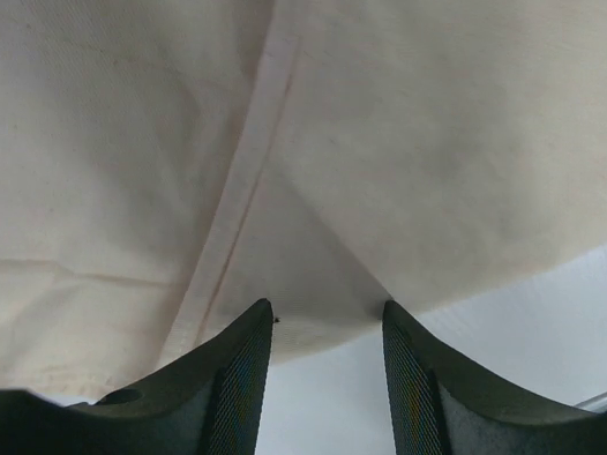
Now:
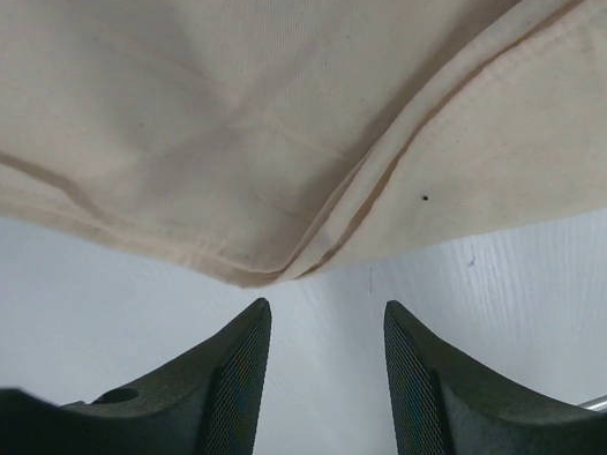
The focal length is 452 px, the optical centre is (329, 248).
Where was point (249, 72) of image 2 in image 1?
[41, 248]
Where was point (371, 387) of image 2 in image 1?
[332, 429]
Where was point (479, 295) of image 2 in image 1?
hidden
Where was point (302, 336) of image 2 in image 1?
hidden
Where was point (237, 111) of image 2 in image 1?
[52, 277]
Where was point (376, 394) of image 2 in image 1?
[342, 433]
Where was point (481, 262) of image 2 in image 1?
hidden
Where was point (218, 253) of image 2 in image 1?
[112, 372]
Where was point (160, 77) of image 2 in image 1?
out of view
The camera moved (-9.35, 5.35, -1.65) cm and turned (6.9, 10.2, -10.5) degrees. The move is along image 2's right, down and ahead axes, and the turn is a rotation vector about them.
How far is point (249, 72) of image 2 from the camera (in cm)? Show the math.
Match in image 1: (41, 248)
Lens distortion: small
With the camera's turn undone = (41, 248) rotated by (-6.9, -10.2, 10.5) degrees = (-87, 238)
Parallax in x = -87 − 249 = -336 px
Pixels from centre = -87 − 329 = -416 px
Depth = (focal length × move right − pixels from centre × move ahead) ÷ parallax = (452 × (-9.35) − (-416) × (-1.65)) ÷ (-336) = (-4226.2 − 686.4) ÷ (-336) = -4912.6 ÷ (-336) = 14.6 cm
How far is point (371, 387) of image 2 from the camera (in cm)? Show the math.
Match in image 1: (332, 429)
Lens distortion: small
With the camera's turn undone = (332, 429) rotated by (-6.9, -10.2, 10.5) degrees = (208, 490)
Parallax in x = 208 − 371 = -163 px
Pixels from centre = 208 − 329 = -121 px
Depth = (focal length × move right − pixels from centre × move ahead) ÷ parallax = (452 × (-9.35) − (-121) × (-1.65)) ÷ (-163) = (-4226.2 − 199.65) ÷ (-163) = -4425.85 ÷ (-163) = 27.2 cm
